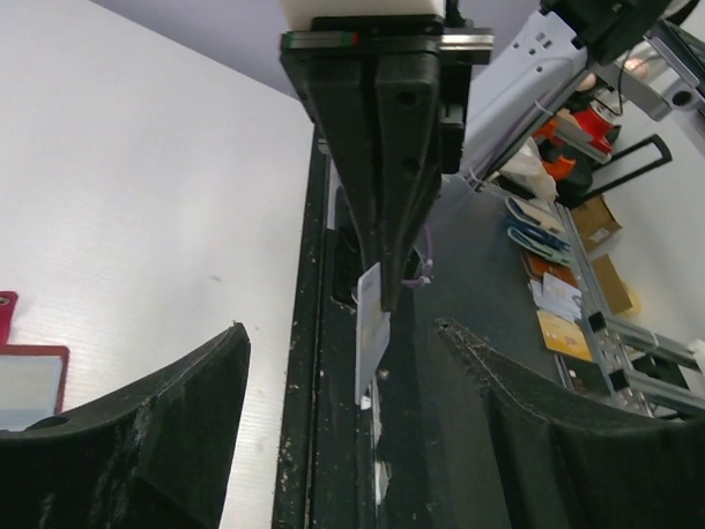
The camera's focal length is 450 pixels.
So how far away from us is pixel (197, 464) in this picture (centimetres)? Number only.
10.0
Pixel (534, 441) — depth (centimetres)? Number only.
6.0
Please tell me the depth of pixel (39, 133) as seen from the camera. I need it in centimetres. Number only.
46.4
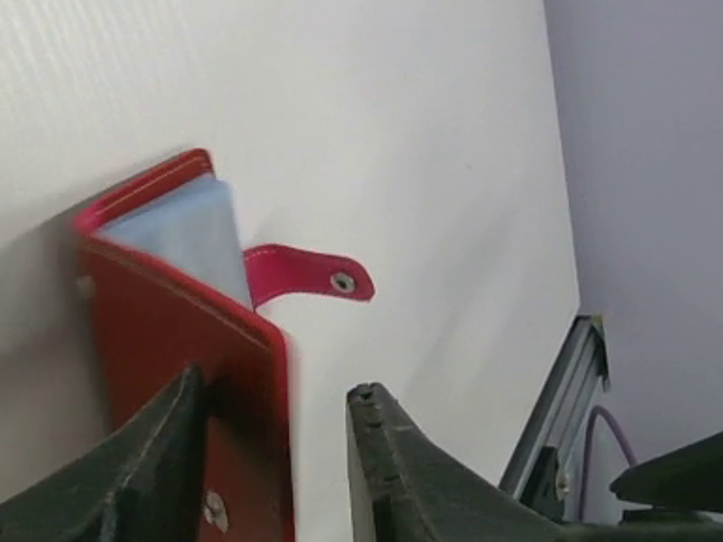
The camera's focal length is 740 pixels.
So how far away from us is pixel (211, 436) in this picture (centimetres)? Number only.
15.0
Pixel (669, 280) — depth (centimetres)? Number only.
72.7
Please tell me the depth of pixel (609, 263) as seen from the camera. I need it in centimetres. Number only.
74.4
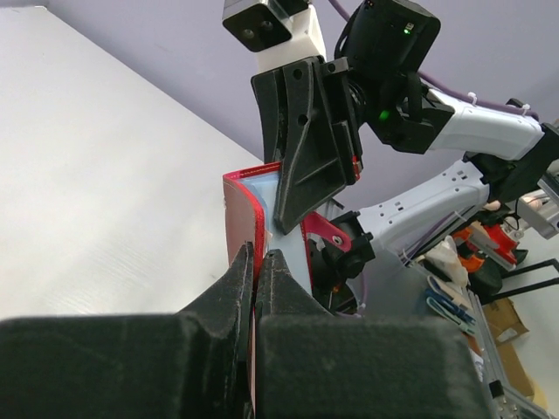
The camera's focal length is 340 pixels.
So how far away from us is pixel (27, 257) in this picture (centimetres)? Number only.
37.9
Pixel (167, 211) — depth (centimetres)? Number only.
54.6
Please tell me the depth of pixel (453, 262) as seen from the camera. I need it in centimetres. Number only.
90.2
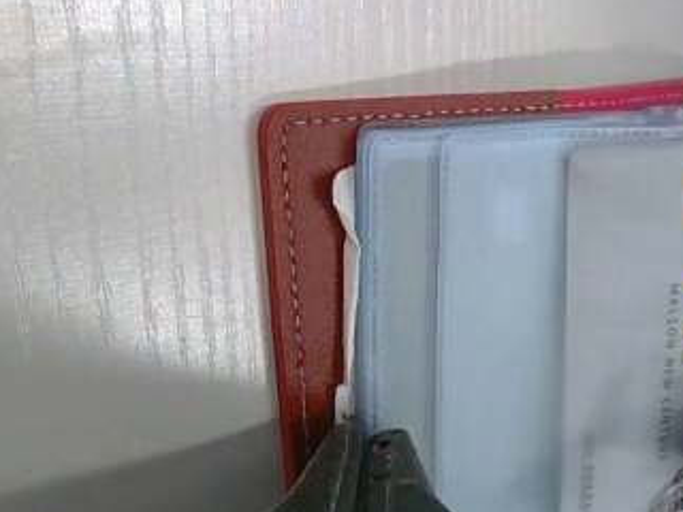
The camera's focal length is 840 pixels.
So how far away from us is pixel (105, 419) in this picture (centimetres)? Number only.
12.2
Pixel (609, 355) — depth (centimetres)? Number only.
15.5
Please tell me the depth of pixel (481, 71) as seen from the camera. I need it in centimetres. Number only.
16.1
